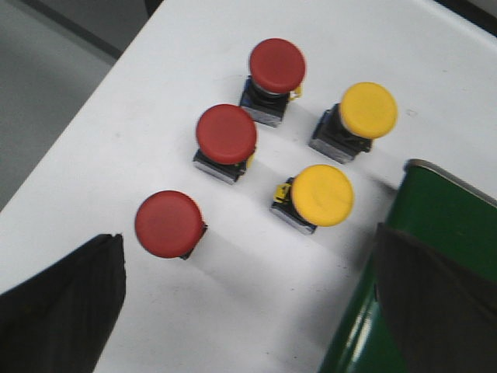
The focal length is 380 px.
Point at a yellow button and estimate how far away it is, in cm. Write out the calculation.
Location: (321, 188)
Opposite edges: (291, 195), (353, 195)
Apparent size = 353 - 291 = 62 px
Real size ≈ 3.8 cm
Distance from the camera = focal length × real size / apparent size = 380 × 3.8 / 62 = 23.3 cm
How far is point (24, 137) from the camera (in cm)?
105.3
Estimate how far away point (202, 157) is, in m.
0.266
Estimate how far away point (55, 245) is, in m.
0.277
